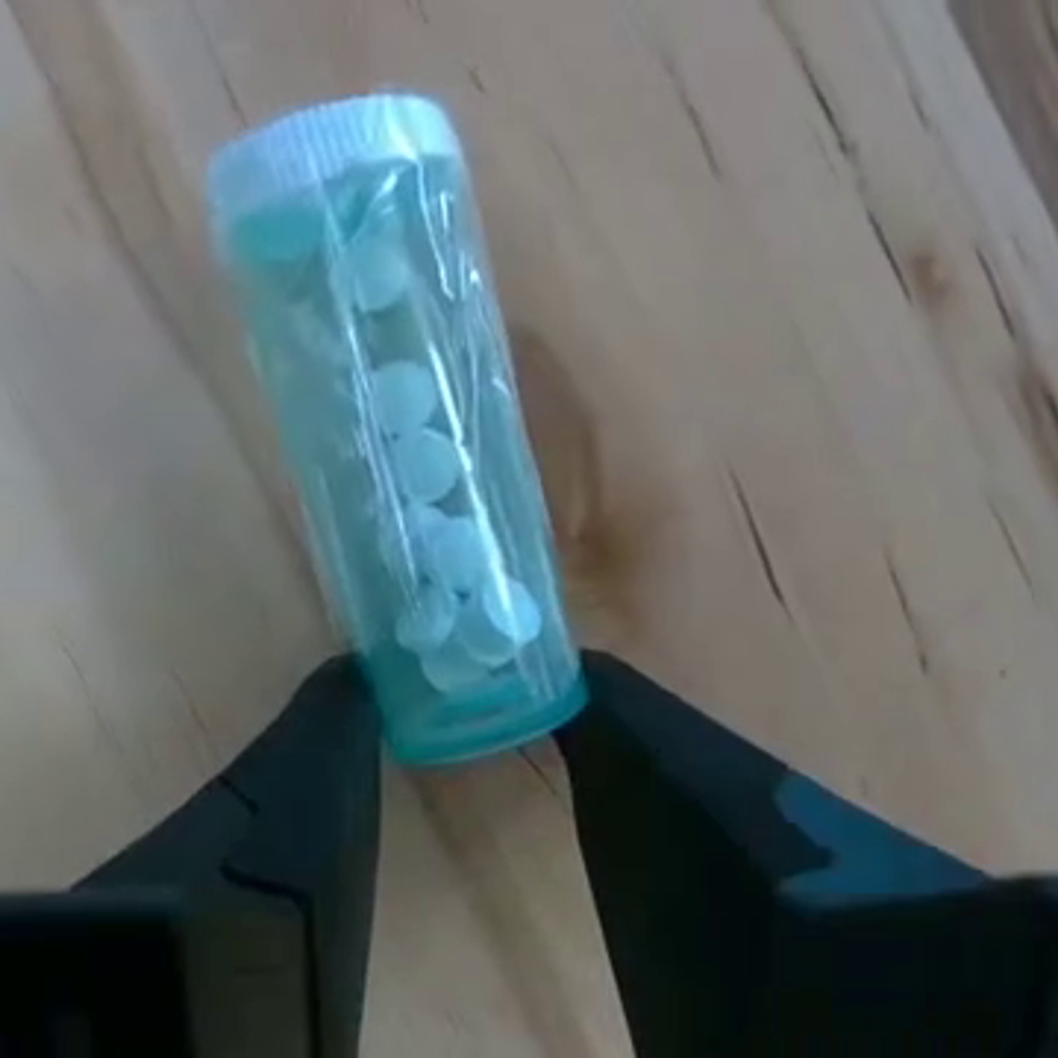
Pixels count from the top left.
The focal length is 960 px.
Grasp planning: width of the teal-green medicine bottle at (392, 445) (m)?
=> Maybe 0.023 metres.
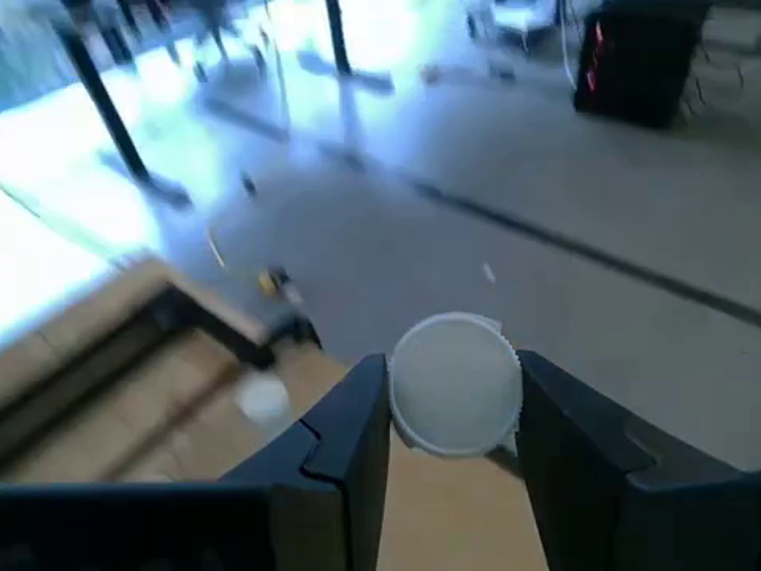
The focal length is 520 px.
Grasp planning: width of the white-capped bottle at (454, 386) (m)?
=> Maybe 0.024 metres.
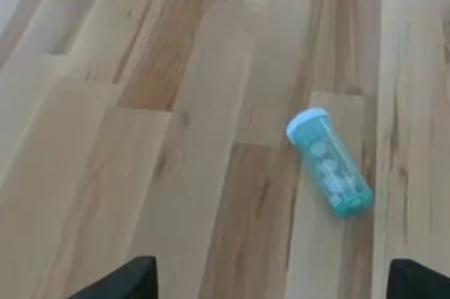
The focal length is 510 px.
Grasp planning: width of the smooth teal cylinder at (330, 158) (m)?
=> Maybe 0.025 metres.
